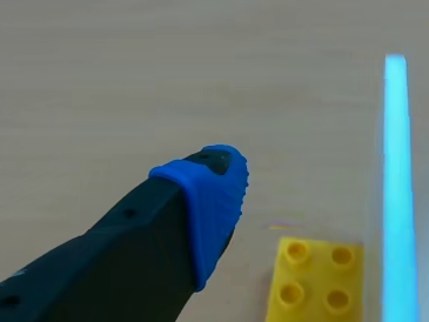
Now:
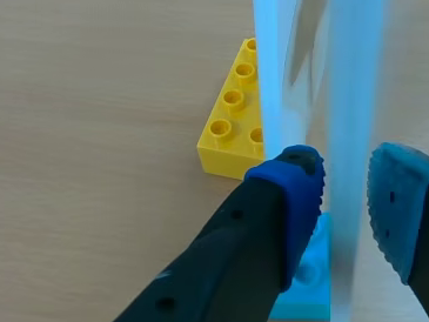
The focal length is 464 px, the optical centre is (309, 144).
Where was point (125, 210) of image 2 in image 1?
out of view
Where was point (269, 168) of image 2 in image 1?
on the gripper
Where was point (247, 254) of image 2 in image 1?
on the gripper
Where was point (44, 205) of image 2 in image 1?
out of view
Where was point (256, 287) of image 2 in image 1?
on the gripper
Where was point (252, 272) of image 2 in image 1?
on the gripper
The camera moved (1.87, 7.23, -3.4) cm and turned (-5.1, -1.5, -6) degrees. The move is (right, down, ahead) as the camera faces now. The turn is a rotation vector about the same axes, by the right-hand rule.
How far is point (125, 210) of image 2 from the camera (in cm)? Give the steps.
Match in image 1: out of view, so can't triangulate
Depth by eye ≈ 17.6 cm
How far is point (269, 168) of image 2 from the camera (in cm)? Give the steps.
Match in image 1: it moves with the camera, so can't triangulate
Depth by eye ≈ 10.2 cm
